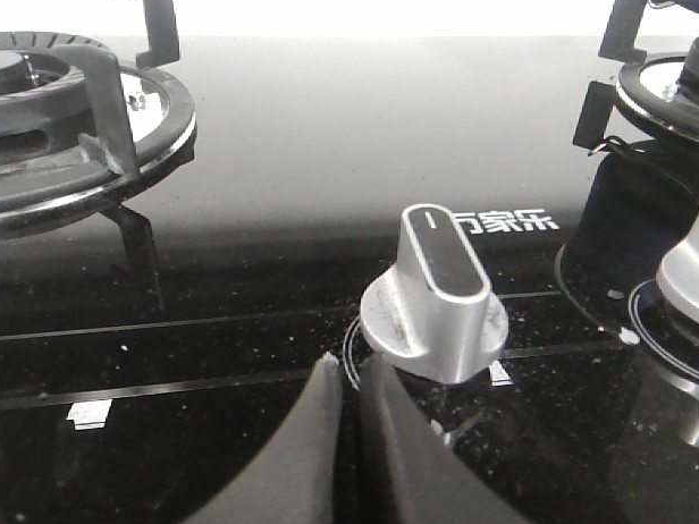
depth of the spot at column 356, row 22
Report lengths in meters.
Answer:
0.549
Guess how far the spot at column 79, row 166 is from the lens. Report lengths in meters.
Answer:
0.251
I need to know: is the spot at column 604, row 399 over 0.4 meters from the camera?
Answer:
no
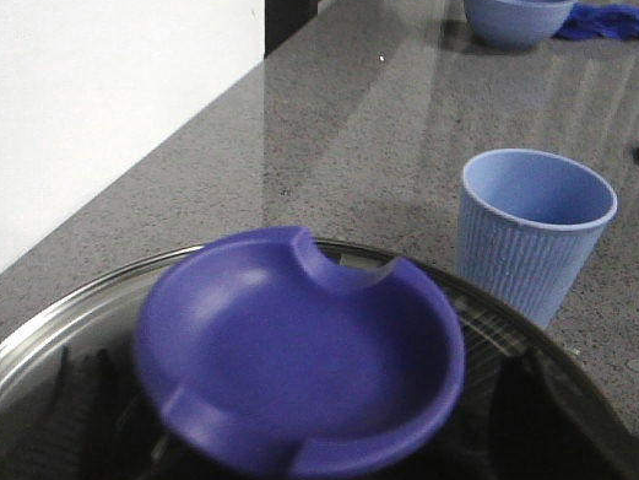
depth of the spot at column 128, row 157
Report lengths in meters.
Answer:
0.527
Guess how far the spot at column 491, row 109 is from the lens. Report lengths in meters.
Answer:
0.676
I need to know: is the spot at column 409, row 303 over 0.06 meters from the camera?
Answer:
yes
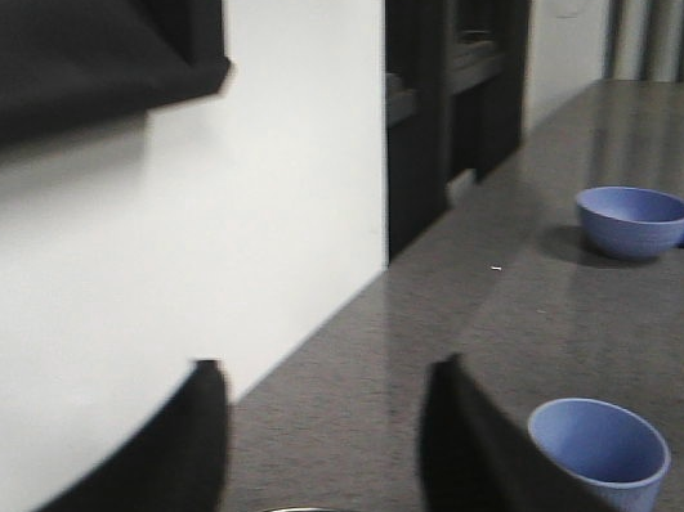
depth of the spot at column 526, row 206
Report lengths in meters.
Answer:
1.111
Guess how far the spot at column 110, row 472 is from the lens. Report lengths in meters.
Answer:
0.079
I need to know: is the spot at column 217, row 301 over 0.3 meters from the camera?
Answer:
yes
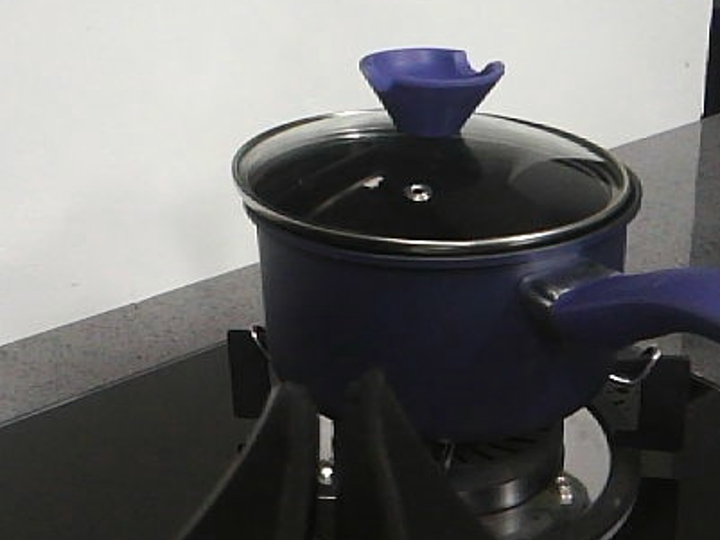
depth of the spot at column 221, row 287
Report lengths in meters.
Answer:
0.624
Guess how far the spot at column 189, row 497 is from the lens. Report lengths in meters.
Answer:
0.429
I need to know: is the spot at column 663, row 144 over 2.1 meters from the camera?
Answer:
no
